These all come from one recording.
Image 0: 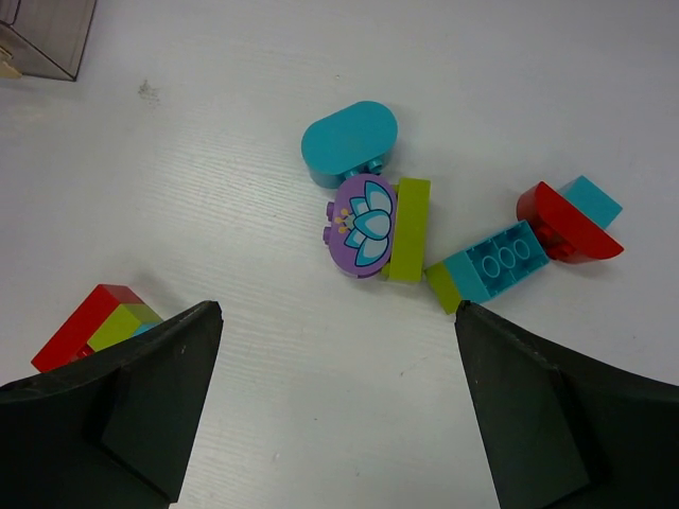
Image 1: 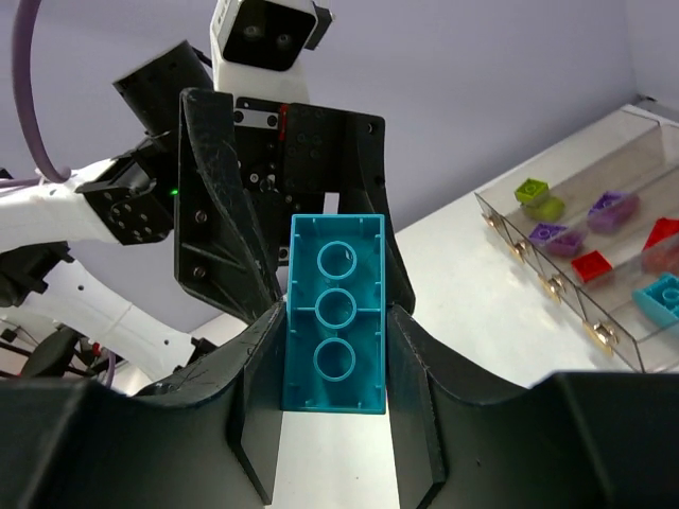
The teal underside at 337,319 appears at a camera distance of 137 millimeters.
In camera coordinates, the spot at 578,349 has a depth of 432 millimeters.
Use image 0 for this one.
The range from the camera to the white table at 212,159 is 296 millimeters.
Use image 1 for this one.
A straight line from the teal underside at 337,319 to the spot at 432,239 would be 585 millimeters long.
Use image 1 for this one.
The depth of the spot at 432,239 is 698 millimeters.
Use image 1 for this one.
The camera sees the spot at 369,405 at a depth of 127 millimeters.
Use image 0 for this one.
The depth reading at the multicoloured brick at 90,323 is 254 millimeters.
